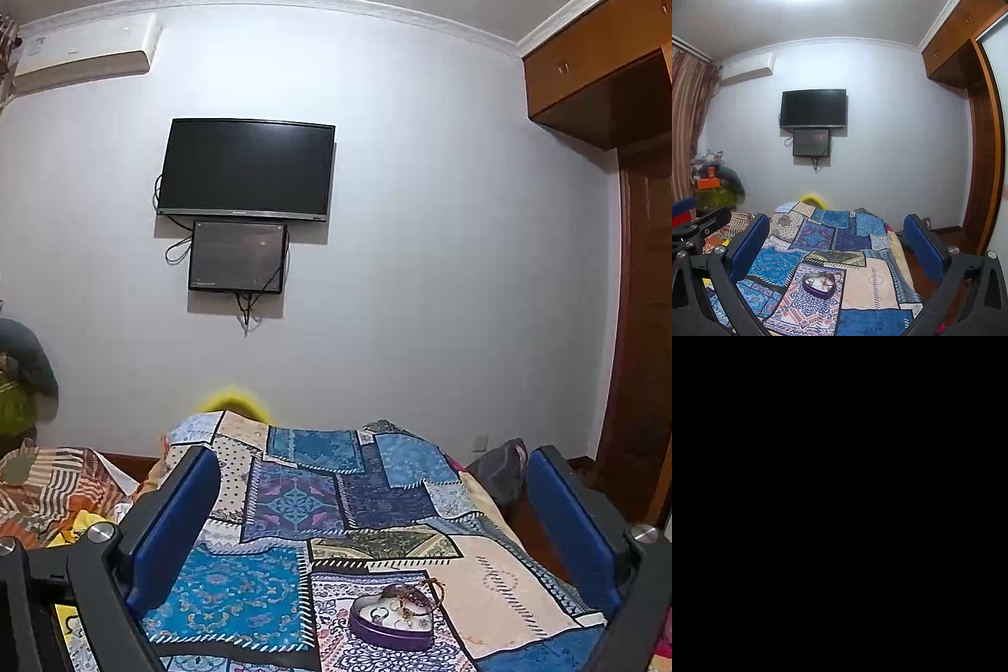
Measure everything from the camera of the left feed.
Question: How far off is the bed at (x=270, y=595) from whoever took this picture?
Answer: ~0.441 m

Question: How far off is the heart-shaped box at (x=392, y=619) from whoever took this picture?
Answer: ~0.371 m

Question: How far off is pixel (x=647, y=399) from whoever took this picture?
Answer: ~1.570 m

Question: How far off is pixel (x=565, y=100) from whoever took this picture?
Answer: ~1.421 m

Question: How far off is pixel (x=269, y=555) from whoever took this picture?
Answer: ~0.566 m

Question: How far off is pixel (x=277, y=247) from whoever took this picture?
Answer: ~1.556 m

